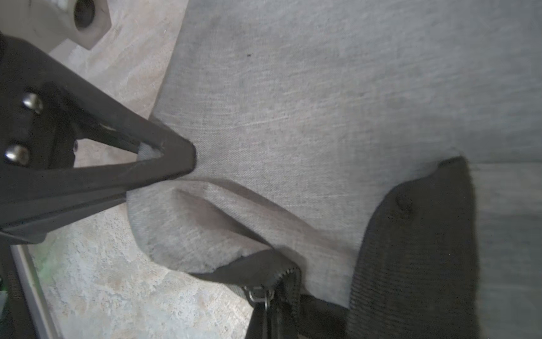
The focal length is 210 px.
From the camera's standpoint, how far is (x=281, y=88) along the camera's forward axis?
0.389ft

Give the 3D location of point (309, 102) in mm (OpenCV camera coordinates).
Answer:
(20, -32, 111)

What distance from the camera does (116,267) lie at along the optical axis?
0.527 feet

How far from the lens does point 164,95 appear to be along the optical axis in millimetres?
143

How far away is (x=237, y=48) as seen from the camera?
13.9 cm

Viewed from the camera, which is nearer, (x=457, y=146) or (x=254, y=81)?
(x=457, y=146)

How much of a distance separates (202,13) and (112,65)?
188 mm

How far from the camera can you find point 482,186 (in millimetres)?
79

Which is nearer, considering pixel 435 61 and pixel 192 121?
pixel 435 61

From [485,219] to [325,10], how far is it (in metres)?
0.121

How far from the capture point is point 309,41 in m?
0.122

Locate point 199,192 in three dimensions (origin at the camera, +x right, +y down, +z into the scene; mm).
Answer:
(-36, 11, 107)

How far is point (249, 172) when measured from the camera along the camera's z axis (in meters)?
0.111

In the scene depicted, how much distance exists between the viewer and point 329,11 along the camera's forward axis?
0.403ft

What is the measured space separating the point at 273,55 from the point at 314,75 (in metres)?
0.030

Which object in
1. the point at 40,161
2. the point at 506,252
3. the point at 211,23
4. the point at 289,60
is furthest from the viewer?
the point at 211,23

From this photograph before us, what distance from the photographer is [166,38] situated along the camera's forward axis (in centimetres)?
25.0

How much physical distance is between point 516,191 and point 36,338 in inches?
12.01

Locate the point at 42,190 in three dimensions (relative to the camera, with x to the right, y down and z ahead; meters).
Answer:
(-0.085, 0.007, 0.080)

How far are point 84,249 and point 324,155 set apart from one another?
0.692ft

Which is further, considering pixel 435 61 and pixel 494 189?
pixel 435 61

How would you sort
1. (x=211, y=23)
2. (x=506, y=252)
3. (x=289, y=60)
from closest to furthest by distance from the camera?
(x=506, y=252) < (x=289, y=60) < (x=211, y=23)

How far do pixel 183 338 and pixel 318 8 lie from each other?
19.9 cm
